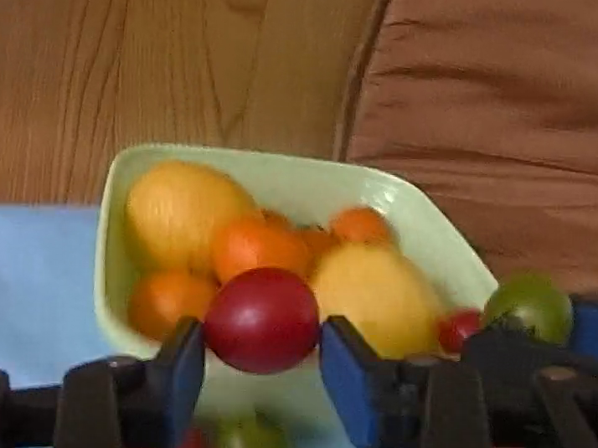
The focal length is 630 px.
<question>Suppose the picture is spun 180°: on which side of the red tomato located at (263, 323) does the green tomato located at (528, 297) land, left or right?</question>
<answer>left</answer>
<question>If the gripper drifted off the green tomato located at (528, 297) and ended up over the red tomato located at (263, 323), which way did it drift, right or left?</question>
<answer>left</answer>
